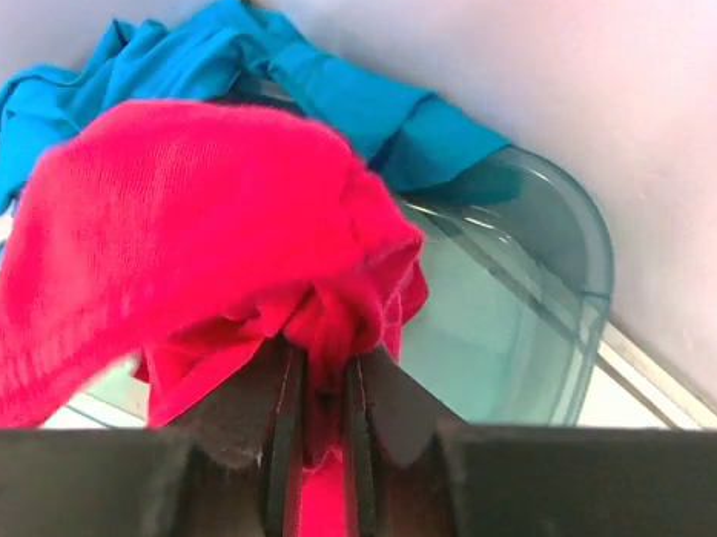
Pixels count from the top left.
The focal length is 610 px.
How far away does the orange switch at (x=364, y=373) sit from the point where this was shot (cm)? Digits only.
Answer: Orange switch not visible.
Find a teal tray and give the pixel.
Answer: (x=547, y=278)
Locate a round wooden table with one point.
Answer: Round wooden table not visible.
